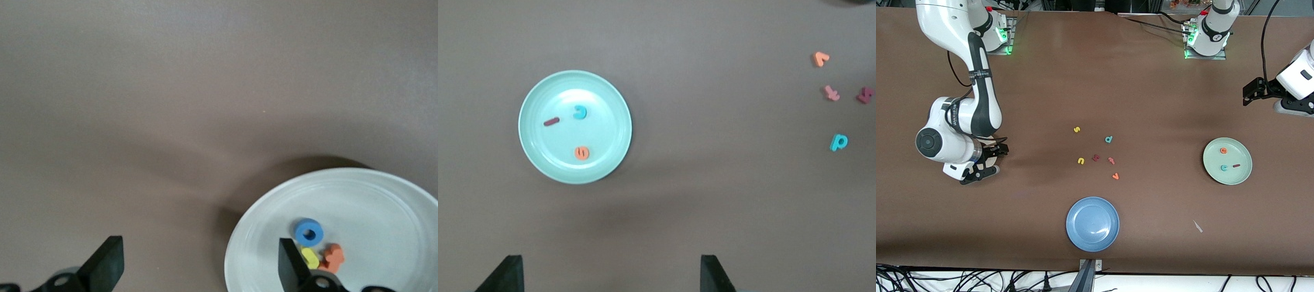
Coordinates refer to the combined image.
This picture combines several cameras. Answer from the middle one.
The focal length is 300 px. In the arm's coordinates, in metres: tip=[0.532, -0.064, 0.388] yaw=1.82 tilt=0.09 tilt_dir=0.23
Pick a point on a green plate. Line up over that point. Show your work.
Green plate: at (605, 90)
Where the gripper would land: (626, 145)
Error right in the image ≈ -0.034 m
Error up in the image ≈ 0.096 m
Image right, in the arm's axes = (cos(yaw), sin(yaw)) = (cos(1.82), sin(1.82)) = (-0.247, 0.969)
Image up, in the arm's axes = (-sin(yaw), cos(yaw)) = (-0.969, -0.247)
Move = error right * image right + error up * image up = -0.034 * (-0.247, 0.969) + 0.096 * (-0.969, -0.247) = (-0.085, -0.057) m
Target = tip + move = (0.532, -0.064) + (-0.085, -0.057) = (0.447, -0.121) m
Distance to move = sqrt((-0.085)^2 + (-0.057)^2) = 0.102 m
Lined up already (within 0.02 m)? 0.102 >= 0.02, so no
